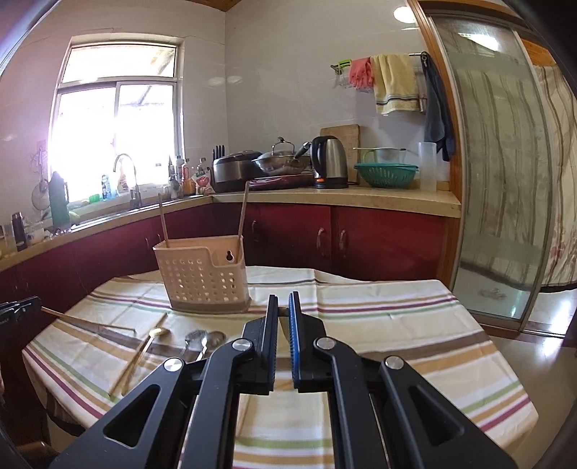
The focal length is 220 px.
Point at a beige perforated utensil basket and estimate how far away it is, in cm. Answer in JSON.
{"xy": [203, 277], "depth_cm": 40.3}
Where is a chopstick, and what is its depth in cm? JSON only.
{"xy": [125, 328], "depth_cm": 36.3}
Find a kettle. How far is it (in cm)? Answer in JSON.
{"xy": [327, 150], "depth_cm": 82.9}
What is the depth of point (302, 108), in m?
1.250
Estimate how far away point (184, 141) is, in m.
1.499
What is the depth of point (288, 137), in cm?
139.5
